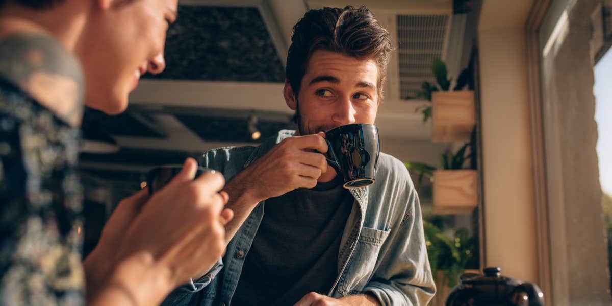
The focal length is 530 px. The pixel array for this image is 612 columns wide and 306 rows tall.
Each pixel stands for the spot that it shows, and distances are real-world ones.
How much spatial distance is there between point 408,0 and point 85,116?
4580mm

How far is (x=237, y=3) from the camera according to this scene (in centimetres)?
444

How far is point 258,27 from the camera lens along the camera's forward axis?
4.88 m

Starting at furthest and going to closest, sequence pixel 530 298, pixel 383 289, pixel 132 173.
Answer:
pixel 132 173, pixel 383 289, pixel 530 298

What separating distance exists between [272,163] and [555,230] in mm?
2119

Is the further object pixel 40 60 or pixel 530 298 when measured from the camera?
pixel 530 298

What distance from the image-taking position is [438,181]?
3.26 meters

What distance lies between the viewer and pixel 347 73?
1.40 meters

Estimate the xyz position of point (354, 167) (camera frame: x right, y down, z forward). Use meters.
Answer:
(0.10, 0.03, 1.14)

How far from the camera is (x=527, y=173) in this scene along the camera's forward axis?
3020 millimetres

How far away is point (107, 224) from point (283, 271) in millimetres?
709

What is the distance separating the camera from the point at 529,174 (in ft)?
9.87

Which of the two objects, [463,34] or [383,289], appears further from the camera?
[463,34]

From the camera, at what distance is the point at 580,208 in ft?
7.42

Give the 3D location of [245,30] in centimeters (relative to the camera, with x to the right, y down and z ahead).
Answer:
(-57, -114, 495)

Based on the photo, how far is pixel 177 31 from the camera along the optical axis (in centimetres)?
499

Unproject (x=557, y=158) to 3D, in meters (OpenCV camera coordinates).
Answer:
(1.26, 0.03, 2.66)

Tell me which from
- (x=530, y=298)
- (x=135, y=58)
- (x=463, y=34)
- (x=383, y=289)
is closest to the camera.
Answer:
(x=135, y=58)

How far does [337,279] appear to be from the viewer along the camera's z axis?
4.35 feet

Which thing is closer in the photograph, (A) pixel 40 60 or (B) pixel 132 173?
(A) pixel 40 60

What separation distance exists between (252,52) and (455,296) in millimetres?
4863

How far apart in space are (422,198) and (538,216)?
5.92 metres

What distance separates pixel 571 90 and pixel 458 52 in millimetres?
2738
